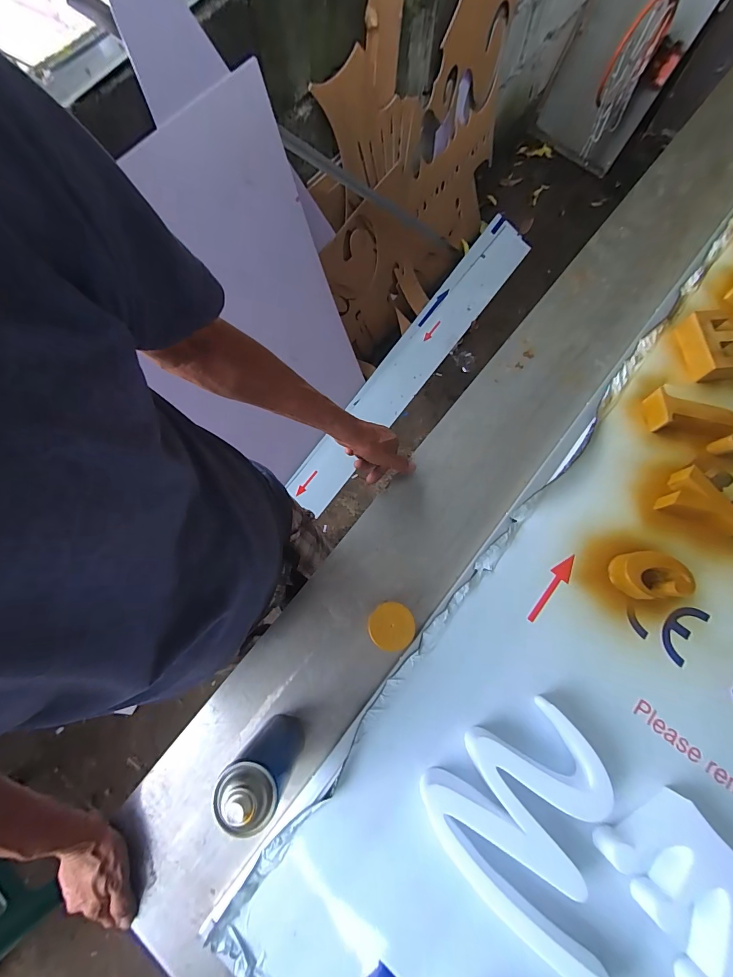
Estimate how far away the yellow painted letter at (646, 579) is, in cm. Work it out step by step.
Edges: (608, 575), (692, 575)
Actual size ~ 11.8 cm
Size in the image = 692 - 608 = 84 px
Focal length ~ 380 px
Depth = focal length * actual size / size in the image = 380 * 11.8 / 84 = 53.4 cm
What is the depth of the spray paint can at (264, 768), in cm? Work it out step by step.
Edges: (282, 714), (230, 835)
Actual size ~ 15.1 cm
Size in the image = sqrt((282 - 230)**2 + (835 - 714)**2) = 132 px
Depth = focal length * actual size / size in the image = 380 * 15.1 / 132 = 43.5 cm
